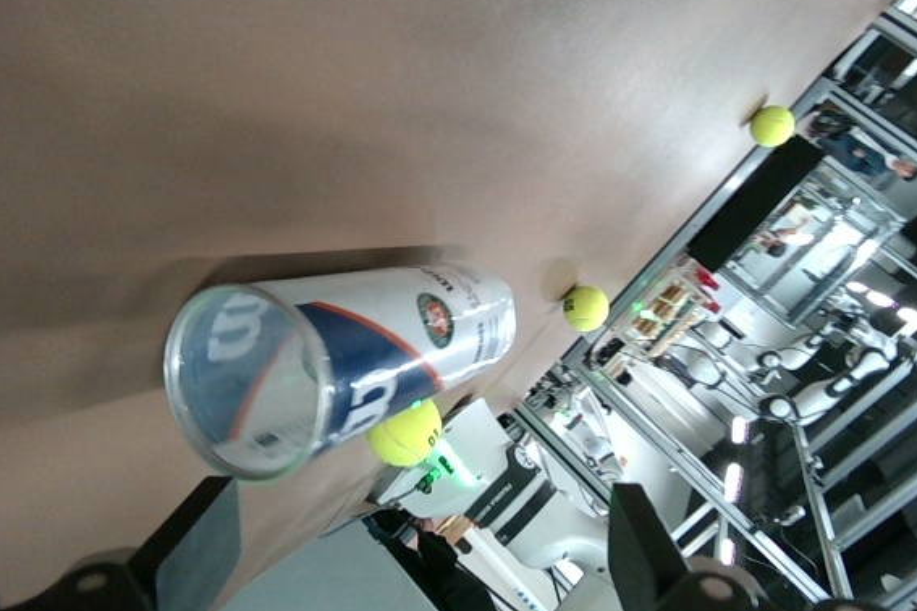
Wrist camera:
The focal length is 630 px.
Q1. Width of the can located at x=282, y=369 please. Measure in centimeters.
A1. 6.9cm

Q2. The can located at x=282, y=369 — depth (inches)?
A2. 9.8in

